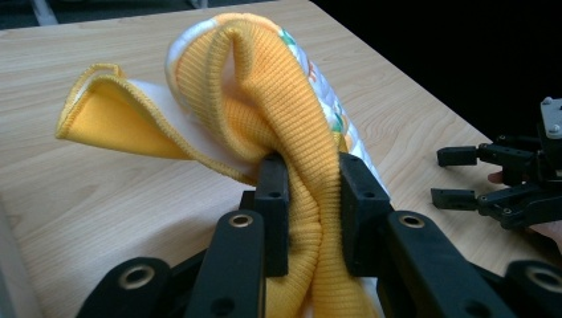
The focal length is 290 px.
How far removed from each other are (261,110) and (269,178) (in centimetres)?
2.2

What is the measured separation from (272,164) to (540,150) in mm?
312

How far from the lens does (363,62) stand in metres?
0.457

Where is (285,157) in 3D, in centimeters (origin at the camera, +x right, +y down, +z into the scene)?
(0.1, -0.1, 9.8)

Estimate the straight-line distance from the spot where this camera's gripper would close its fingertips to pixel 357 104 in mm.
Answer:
299

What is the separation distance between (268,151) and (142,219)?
0.168m

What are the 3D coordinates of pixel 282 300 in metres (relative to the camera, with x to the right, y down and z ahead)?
(0.000, 0.041, 0.084)

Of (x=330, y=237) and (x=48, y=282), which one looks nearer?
(x=330, y=237)

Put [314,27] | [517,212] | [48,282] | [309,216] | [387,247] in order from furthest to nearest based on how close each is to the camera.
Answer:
[314,27] → [517,212] → [48,282] → [309,216] → [387,247]

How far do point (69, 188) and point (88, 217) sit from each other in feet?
0.103

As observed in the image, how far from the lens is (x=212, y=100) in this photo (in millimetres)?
89

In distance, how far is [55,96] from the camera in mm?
275

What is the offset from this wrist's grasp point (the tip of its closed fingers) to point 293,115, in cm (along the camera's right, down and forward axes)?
(-0.6, -2.1, -2.1)

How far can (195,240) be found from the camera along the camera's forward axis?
0.740 ft

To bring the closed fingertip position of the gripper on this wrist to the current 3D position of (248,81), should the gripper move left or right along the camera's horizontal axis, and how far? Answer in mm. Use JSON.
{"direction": "left", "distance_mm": 20}

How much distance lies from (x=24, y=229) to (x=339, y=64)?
1.340 feet

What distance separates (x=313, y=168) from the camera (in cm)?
9.3

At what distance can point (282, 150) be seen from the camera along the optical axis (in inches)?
3.85

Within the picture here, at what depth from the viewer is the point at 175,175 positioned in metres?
0.256

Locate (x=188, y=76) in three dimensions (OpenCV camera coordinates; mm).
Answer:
(-30, -27, 92)

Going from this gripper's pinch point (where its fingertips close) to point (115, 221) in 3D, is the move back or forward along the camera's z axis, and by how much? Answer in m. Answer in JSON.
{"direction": "forward", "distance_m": 0.106}

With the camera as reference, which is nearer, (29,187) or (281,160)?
(281,160)

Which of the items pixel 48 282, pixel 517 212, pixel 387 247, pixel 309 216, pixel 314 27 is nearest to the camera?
pixel 387 247

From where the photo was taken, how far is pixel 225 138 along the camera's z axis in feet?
0.318

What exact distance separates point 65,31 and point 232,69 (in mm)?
359

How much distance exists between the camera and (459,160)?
0.335m

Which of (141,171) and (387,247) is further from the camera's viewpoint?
(141,171)
